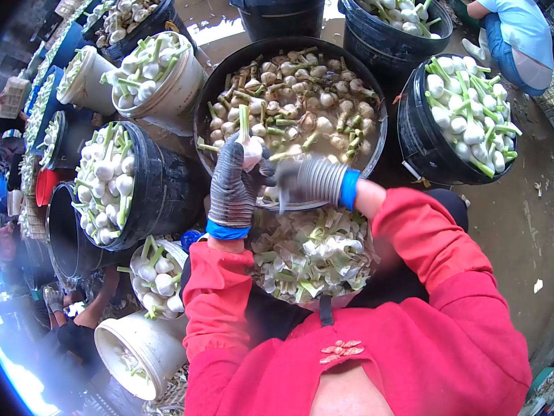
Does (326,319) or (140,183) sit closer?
(326,319)

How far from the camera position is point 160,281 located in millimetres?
544

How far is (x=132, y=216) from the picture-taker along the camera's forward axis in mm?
450

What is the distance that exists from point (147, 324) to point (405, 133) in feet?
3.500

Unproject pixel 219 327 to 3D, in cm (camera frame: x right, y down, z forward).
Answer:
(-8.9, 17.8, 28.5)

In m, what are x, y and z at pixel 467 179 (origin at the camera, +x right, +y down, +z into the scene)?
(0.516, -0.077, 0.427)

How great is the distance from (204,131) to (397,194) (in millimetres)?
621

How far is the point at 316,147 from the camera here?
2.081 feet

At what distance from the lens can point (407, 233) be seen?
26.9 cm

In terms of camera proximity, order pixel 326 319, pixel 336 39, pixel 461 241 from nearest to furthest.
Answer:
pixel 461 241 < pixel 326 319 < pixel 336 39

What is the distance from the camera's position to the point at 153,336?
0.569 m

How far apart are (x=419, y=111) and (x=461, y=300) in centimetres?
42.0

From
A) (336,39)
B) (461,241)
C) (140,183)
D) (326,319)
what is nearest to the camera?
(461,241)

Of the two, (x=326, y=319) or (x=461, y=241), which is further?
(x=326, y=319)

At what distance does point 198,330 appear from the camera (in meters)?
0.278

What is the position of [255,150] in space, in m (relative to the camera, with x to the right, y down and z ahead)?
(-0.030, -0.078, 0.290)

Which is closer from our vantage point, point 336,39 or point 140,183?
point 140,183

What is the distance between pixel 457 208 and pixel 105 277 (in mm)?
1506

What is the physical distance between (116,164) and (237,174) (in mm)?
421

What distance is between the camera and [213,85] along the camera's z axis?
0.656 meters

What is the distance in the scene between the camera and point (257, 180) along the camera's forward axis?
33.9cm

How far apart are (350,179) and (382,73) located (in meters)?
0.587

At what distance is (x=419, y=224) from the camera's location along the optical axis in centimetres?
25.8
